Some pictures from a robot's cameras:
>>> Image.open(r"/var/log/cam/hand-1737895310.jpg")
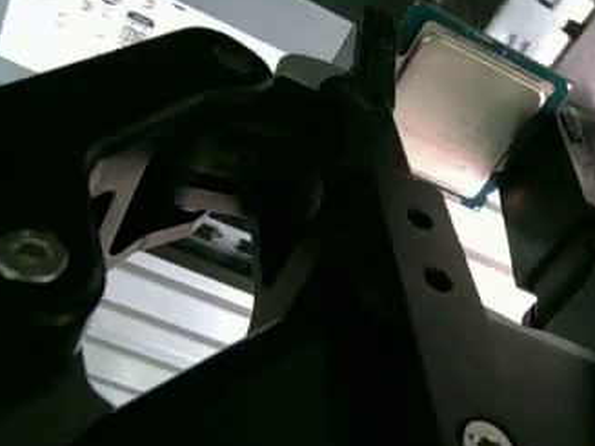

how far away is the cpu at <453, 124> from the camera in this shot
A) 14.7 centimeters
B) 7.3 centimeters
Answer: A)
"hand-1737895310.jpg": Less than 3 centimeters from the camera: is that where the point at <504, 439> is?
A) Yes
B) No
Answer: B)
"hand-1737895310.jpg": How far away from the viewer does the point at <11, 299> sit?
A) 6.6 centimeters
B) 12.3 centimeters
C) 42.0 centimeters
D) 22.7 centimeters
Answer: A)
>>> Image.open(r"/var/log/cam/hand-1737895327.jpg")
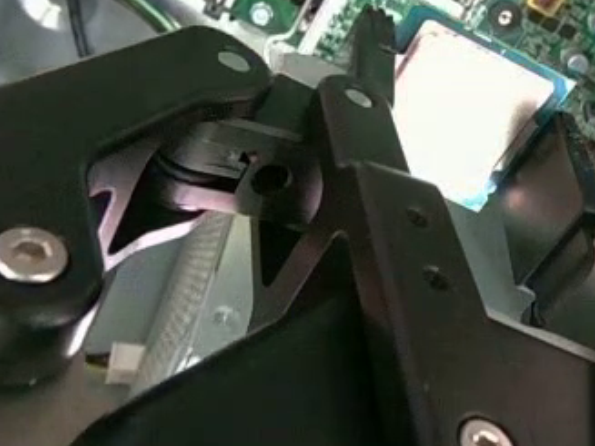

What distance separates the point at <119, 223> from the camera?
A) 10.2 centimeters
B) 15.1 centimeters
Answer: A)
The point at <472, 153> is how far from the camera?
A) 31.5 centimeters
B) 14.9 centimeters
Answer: B)
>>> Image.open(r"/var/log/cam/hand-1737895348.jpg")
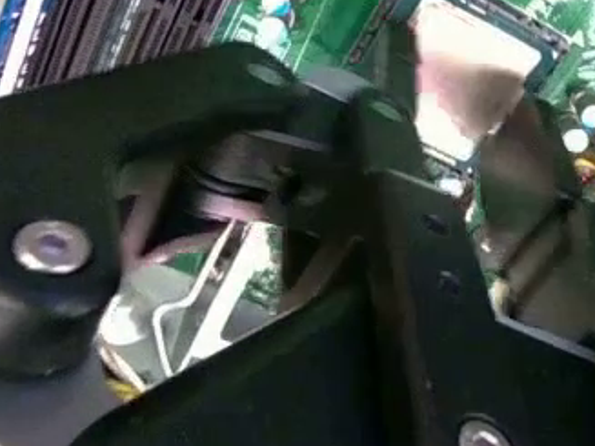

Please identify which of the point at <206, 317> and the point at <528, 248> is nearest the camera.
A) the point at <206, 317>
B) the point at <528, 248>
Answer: B)
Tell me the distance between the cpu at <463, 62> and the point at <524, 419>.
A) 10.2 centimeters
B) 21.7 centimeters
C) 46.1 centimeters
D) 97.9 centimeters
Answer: A)
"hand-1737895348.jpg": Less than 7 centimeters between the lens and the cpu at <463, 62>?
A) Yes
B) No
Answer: B)
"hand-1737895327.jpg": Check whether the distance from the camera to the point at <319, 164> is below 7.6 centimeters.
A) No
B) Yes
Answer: A)
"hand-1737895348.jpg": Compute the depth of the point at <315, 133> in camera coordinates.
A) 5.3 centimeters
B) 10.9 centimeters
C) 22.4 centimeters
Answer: B)
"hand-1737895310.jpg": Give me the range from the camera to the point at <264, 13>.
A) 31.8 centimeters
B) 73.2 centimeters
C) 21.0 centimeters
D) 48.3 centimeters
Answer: C)
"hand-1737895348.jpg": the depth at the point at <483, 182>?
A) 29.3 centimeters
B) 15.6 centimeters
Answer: B)
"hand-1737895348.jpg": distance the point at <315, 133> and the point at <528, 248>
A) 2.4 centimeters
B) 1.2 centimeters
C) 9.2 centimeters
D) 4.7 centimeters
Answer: D)
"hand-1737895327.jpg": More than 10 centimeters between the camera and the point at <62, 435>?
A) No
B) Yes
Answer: A)
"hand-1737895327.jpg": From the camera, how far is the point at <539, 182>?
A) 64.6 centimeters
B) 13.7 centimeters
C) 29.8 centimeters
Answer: B)
